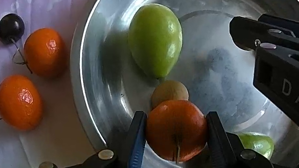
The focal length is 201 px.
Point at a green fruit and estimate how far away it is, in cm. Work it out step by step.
Location: (156, 39)
Edges: (155, 3), (155, 78)
Apparent size = 78 − 3 = 75 px
Actual size ≈ 5.4 cm
Depth = focal length × actual size / apparent size = 201 × 5.4 / 75 = 14.5 cm
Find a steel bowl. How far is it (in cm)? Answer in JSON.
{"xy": [97, 11], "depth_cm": 13.4}
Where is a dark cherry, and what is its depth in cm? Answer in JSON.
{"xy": [11, 28], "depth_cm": 12.8}
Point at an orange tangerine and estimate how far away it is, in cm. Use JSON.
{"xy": [176, 134], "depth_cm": 10.3}
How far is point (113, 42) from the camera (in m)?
0.150
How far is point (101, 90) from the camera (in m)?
0.129
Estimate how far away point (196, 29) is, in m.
0.180
